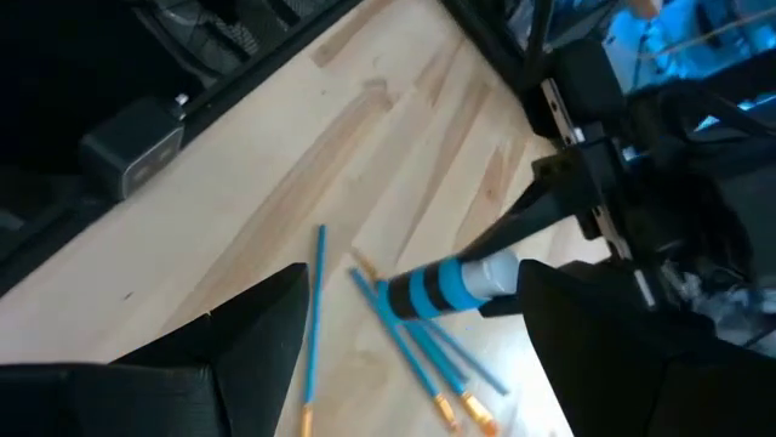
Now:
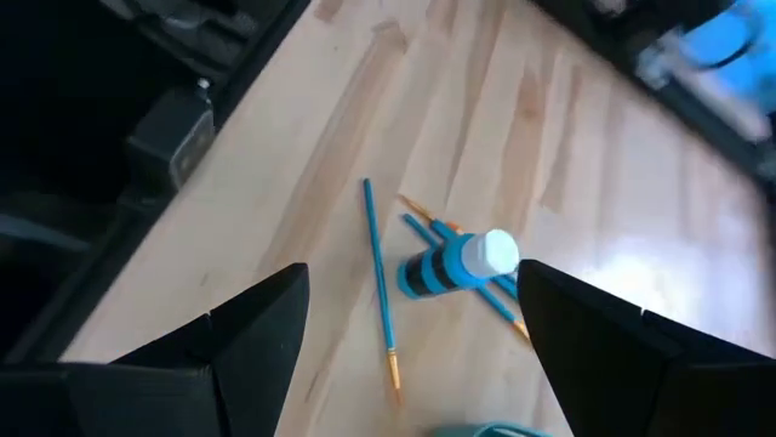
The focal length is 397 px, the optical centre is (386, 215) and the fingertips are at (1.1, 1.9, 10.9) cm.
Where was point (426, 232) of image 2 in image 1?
[369, 290]
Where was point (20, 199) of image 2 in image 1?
out of view
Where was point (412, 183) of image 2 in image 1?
[367, 240]
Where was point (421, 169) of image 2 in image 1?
[378, 227]
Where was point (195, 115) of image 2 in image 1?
[166, 129]
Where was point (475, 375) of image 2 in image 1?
out of view
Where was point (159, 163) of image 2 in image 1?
[113, 169]
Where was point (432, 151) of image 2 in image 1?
[392, 212]
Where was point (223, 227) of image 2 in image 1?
[162, 245]
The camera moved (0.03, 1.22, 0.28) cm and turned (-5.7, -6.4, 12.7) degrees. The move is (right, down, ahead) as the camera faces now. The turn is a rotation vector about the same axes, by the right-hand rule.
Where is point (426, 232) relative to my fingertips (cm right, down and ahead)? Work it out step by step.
Same point in image 1: (369, 290)
Lens distortion: small
Corrected for the turn = (369, 290) rotated by (5.7, 6.4, -12.7) degrees = (425, 247)
Shift in y = 247 - 232 = 15 px
Pixels from centre = 247 - 215 = 32 px
Depth = (focal length * move down - pixels from centre * move ahead) / shift = (397 * 1.22 - 32 * 0.28) / 15 = (484.34 - 8.96) / 15 = 475.38 / 15 = 31.7 cm
Right of the camera = (x - centre x) * depth / focal length = (426 - 386) * 31.7 / 397 = 3.2 cm
Down from the camera = (y - centre y) * depth / focal length = (232 - 215) * 31.7 / 397 = 1.4 cm
From the fingertips = (right, down, depth) - fingertips = (3.2, 1.4, 31.7) - (1.1, 1.9, 10.9) = (2.1, -0.5, 20.8) cm
Between the fingers? no
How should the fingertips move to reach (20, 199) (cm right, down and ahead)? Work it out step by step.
Same point in image 1: out of view, so can't triangulate
Depth by eye ~ 21.8 cm
Right of the camera ~ -20.4 cm
Down from the camera ~ -0.9 cm
From the fingertips = (right, down, depth) - fingertips = (-20.4, -0.9, 21.8) - (1.1, 1.9, 10.9) = (-21.5, -2.8, 10.9) cm
Between the fingers? no
